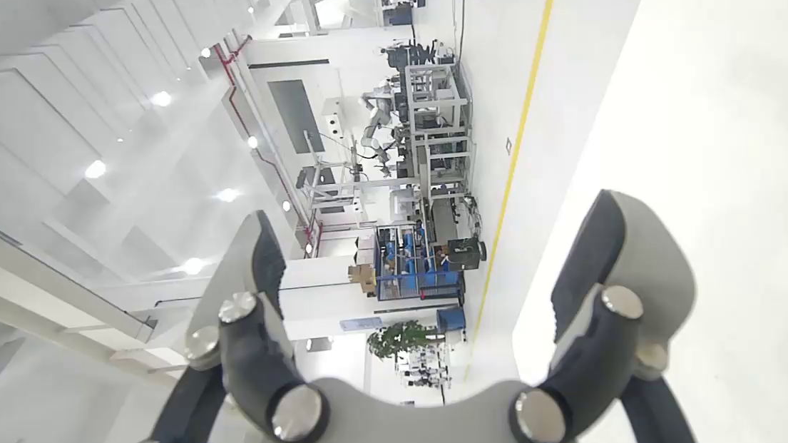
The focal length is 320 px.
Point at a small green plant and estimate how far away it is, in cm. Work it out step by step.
Position in the image: (399, 336)
Opposite edges: (369, 352), (426, 326)
Span in pixels = √((426 − 369)² + (352 − 326)²) = 63 px
Actual span ≈ 112.6 cm
Depth = focal length × actual span ÷ span in pixels = 320 × 112.6 ÷ 63 = 571.9 cm
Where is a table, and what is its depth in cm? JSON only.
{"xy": [724, 121], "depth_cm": 21.7}
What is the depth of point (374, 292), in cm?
535.9
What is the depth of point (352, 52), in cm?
635.7
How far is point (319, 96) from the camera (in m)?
6.566
